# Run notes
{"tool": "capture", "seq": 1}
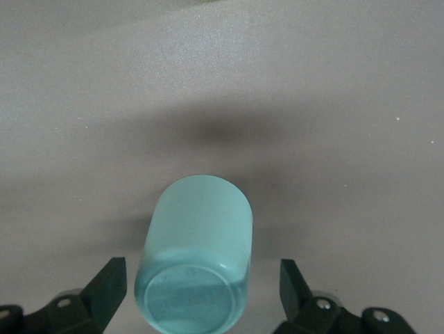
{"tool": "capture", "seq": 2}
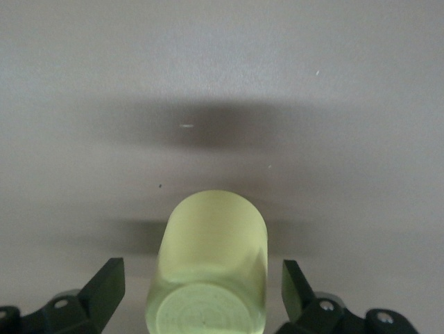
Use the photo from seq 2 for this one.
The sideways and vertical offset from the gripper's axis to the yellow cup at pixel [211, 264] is 5 millimeters to the right and 22 millimeters up.
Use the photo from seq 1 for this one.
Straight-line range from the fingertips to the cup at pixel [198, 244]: 42 millimeters.
